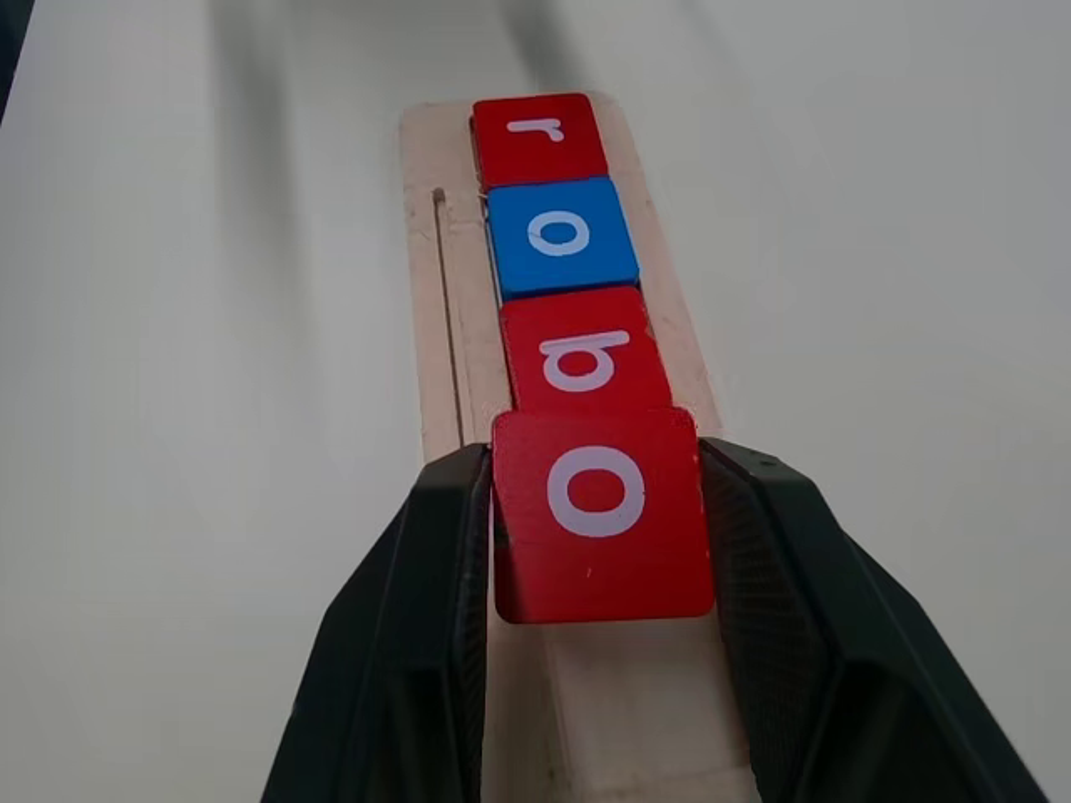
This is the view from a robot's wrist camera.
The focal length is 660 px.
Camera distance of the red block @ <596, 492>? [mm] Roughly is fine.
91
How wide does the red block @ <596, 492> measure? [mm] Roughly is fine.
28
